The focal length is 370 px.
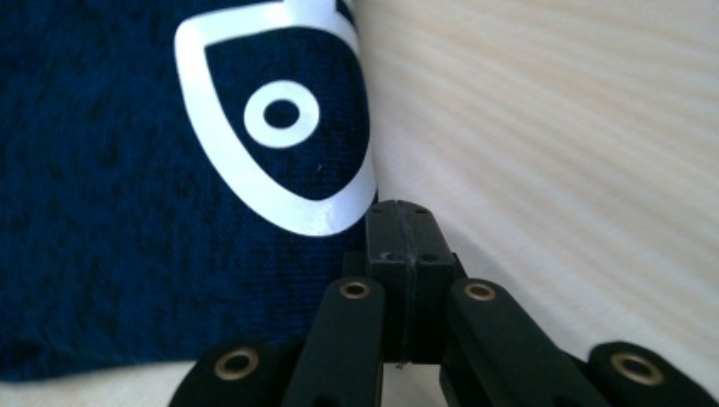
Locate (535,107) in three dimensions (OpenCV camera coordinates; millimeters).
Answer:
(66, -36, 137)

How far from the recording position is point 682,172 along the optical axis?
0.398 feet

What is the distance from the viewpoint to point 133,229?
122 mm

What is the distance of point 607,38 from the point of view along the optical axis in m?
0.144

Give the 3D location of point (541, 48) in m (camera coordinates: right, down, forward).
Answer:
(0.073, -0.062, 0.147)

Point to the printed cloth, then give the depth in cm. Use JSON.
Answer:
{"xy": [128, 211], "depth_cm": 12.6}

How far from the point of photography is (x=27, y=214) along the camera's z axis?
0.134 m

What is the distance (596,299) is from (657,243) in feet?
0.089

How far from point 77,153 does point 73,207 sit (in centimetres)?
2.8

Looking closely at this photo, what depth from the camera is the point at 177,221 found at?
0.392 feet

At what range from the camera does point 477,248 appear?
122 millimetres

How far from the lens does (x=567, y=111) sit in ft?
0.443

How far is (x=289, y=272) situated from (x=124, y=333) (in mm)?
50

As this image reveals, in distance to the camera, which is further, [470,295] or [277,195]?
[277,195]

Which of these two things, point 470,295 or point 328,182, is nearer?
point 470,295

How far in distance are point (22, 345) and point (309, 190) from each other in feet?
0.304

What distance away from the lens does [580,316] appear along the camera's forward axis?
0.111 m

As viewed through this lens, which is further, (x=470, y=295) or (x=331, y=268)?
(x=331, y=268)
